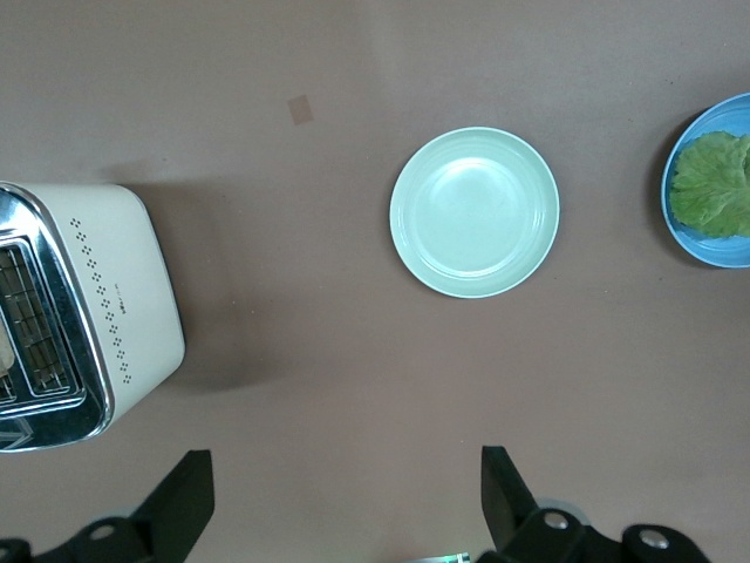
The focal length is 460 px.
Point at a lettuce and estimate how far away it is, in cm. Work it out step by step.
Location: (709, 194)
Endpoints: (709, 133), (709, 236)
Size in the image = 236 - 133 = 103 px
Real size ~ 11.5 cm
Distance = focal length * real size / size in the image = 460 * 11.5 / 103 = 51.4 cm
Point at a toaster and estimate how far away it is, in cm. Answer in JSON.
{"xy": [91, 331], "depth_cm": 41.2}
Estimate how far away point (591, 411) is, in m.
0.60
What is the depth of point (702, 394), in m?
0.60
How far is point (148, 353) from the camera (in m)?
0.49
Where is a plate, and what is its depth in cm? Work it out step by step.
Location: (475, 202)
Endpoints: (474, 127), (474, 297)
Size in the image = 297 - 127 = 170 px
Real size ~ 20.0 cm
Distance = focal length * real size / size in the image = 460 * 20.0 / 170 = 54.1 cm
